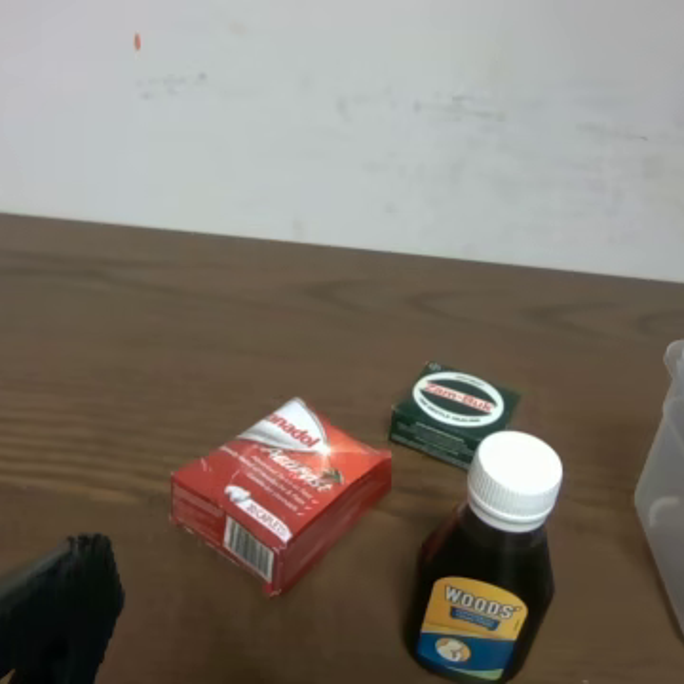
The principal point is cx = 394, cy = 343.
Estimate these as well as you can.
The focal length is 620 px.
Q: Starting at the gripper's fingertips, how far do you go along each camera axis (x right, y down, z forward) to get to the dark bottle? Answer in cm as x, y, z.
A: (3.1, 5.7, 12.7)
